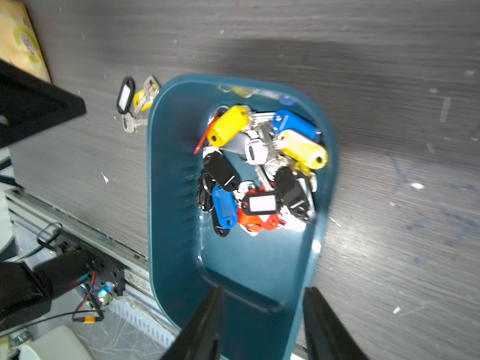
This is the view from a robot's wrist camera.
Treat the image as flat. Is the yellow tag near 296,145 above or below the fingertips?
above

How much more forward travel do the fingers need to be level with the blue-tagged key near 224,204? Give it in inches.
4.9

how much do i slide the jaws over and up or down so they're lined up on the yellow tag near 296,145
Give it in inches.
right: 0.9 / up: 1.4

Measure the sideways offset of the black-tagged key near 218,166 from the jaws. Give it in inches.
left: 2.2

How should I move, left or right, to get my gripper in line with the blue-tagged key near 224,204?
left

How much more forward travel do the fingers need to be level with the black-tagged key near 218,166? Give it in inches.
5.4

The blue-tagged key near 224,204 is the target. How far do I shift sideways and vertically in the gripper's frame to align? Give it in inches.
left: 2.0 / down: 1.3

